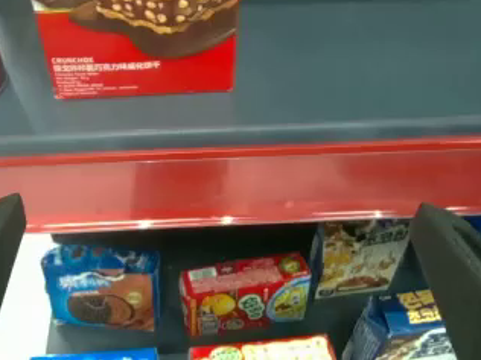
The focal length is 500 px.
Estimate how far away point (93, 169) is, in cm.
22.2
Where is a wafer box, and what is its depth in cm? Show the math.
Pixel: (139, 20)
Edges: (40, 31), (235, 31)
Size in the image = 235 - 40 = 195 px
Physical size ≈ 8.7 cm
Depth = focal length · physical size / size in the image = 500 · 8.7 / 195 = 22.3 cm
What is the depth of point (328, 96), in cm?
24.4
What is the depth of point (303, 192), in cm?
23.3
